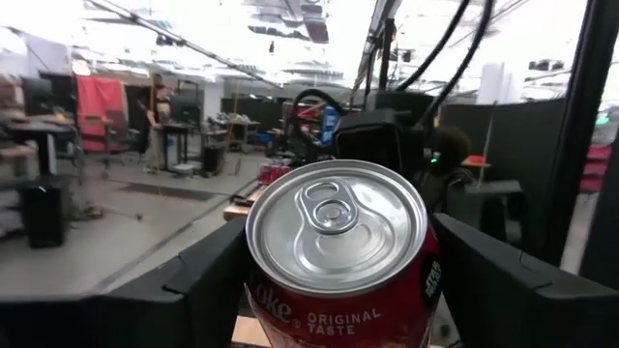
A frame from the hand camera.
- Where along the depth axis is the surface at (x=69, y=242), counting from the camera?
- It's roughly 2.94 m from the lens.
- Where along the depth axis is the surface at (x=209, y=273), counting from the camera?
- It's roughly 0.07 m from the lens.
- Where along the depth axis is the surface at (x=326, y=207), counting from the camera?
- It's roughly 0.10 m from the lens.
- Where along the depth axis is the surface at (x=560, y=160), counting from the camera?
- It's roughly 0.48 m from the lens.
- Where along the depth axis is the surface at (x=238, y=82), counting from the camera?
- It's roughly 5.43 m from the lens.
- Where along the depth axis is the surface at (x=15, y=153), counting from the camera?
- It's roughly 2.90 m from the lens.
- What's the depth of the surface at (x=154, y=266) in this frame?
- Depth: 2.67 m.
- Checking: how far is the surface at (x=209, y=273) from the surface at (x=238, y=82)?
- It's about 5.75 m.
